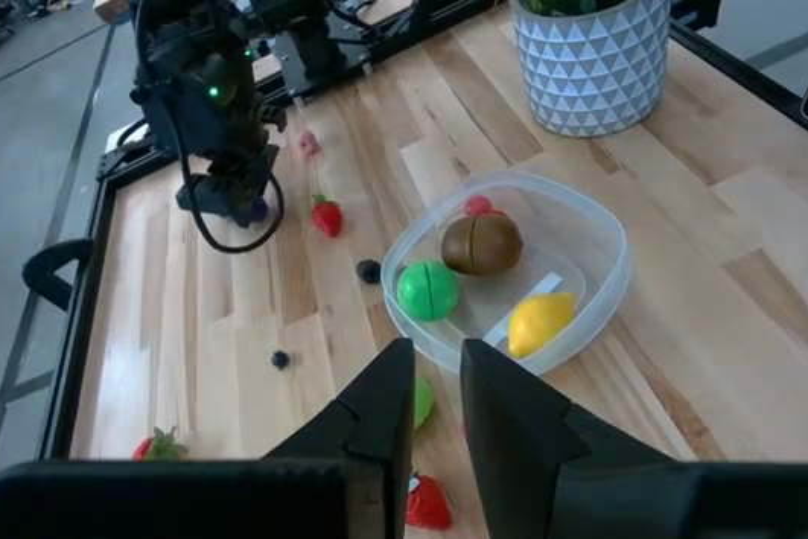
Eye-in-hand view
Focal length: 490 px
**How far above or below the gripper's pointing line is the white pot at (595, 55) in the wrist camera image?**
up 0.091 metres

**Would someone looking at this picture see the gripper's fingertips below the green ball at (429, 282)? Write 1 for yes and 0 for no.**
1

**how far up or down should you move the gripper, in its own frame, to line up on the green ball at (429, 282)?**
down 0.075 metres

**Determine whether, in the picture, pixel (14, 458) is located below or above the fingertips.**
below

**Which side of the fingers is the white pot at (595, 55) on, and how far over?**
right 0.150 metres

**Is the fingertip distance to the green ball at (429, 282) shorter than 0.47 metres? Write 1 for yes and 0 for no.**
1

